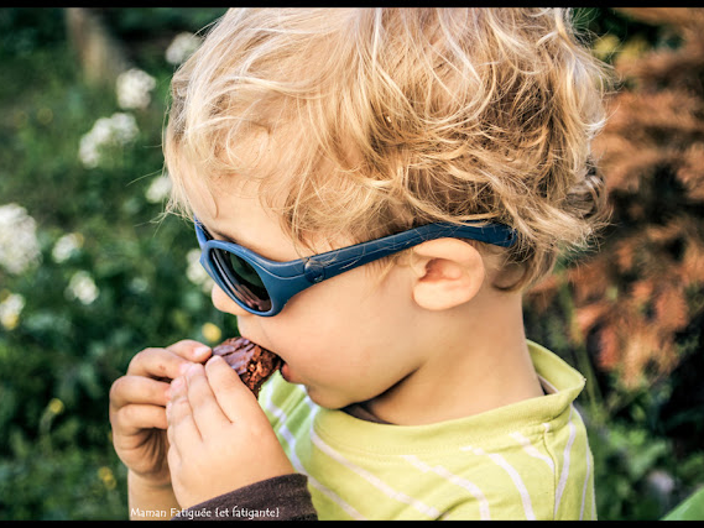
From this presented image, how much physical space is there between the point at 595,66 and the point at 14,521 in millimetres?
2485

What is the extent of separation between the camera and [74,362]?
2951 mm

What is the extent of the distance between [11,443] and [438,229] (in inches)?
92.9

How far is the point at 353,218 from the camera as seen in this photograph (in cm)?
129

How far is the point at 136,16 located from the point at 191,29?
2.07 feet

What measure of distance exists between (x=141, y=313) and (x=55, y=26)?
17.4 feet

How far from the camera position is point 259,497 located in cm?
126

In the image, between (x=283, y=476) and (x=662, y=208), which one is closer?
(x=283, y=476)

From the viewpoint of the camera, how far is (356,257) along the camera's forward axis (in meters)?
1.30

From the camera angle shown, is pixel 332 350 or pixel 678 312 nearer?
pixel 332 350

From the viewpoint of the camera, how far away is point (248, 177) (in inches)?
50.6

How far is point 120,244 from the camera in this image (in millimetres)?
3334

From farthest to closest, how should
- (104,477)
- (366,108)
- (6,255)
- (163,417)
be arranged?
(6,255) > (104,477) > (163,417) > (366,108)

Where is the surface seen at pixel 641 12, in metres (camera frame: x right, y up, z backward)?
(1.32, 1.15, -3.08)

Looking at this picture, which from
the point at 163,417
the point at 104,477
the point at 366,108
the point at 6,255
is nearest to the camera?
the point at 366,108

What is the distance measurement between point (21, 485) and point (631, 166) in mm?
2786

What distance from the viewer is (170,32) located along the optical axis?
22.8ft

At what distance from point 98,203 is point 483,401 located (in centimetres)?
339

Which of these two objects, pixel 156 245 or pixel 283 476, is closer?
pixel 283 476

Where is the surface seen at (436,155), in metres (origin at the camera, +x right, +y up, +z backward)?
(0.16, 0.21, -1.27)

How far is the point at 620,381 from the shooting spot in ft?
9.11

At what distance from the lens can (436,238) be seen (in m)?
1.31

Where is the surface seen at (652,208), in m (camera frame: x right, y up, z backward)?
(1.31, 0.24, -2.96)
